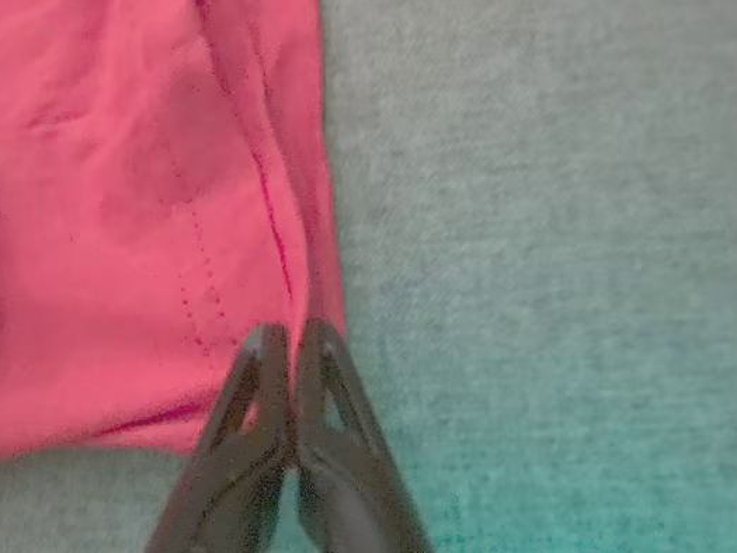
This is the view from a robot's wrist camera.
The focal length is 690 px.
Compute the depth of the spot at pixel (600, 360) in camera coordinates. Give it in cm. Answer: 10.2 cm
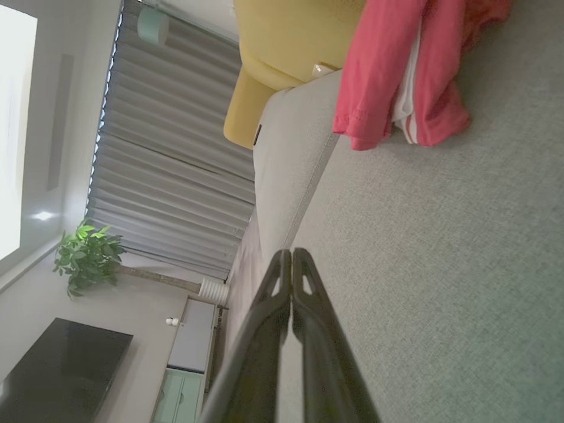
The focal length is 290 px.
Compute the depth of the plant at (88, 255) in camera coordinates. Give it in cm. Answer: 310.9 cm
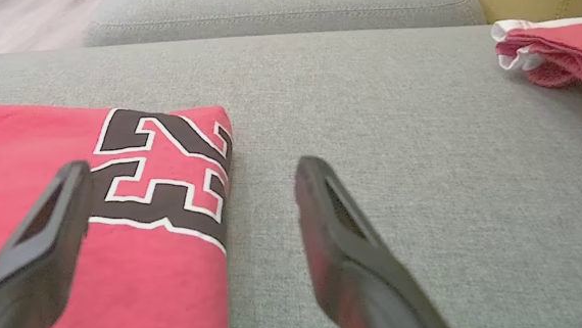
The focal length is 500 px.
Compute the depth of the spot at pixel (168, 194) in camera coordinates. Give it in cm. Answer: 20.3 cm
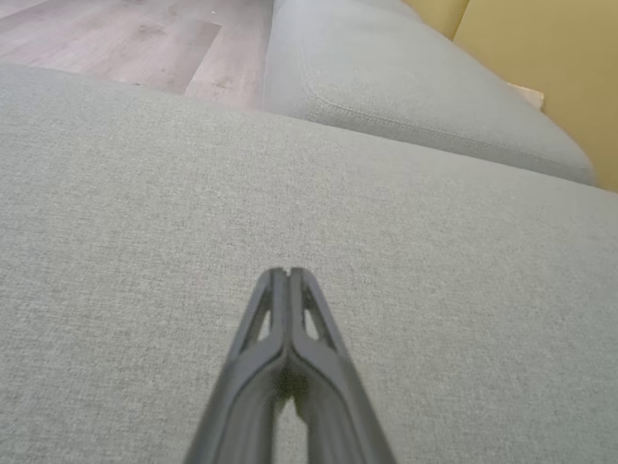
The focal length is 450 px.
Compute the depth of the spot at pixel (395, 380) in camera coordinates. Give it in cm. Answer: 22.6 cm
